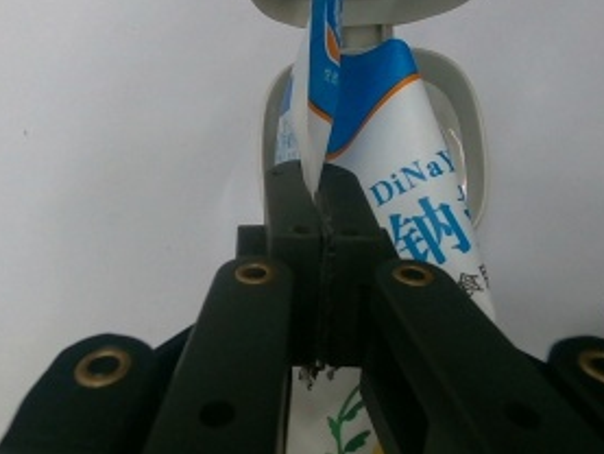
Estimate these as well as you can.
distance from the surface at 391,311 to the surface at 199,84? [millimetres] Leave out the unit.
238
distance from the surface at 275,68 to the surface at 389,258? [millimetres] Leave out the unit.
213
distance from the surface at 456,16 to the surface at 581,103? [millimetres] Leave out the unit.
84
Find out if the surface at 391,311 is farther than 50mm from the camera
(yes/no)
yes
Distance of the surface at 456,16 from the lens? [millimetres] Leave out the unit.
276
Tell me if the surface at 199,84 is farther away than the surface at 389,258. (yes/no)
yes
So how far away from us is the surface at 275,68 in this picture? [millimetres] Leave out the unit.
276
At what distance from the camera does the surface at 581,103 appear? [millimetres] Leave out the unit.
264
